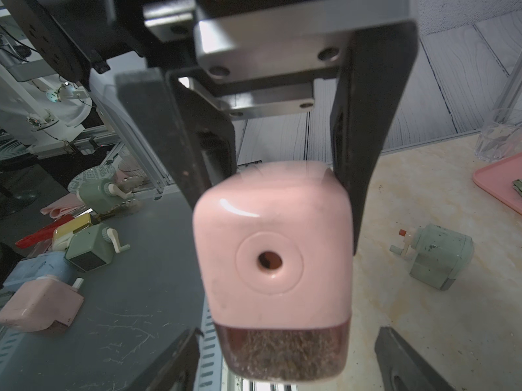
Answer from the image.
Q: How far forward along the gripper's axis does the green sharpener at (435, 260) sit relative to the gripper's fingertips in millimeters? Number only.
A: 186
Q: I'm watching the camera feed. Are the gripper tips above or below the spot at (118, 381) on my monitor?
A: above
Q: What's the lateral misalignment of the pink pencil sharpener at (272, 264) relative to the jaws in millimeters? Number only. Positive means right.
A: -7
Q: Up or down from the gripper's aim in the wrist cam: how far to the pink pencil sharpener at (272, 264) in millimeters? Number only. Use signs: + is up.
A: +40
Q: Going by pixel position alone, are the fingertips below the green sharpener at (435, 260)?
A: yes
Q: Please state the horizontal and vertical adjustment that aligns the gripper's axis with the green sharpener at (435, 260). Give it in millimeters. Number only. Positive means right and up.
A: +203, -113
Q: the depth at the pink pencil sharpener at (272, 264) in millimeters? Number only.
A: 72
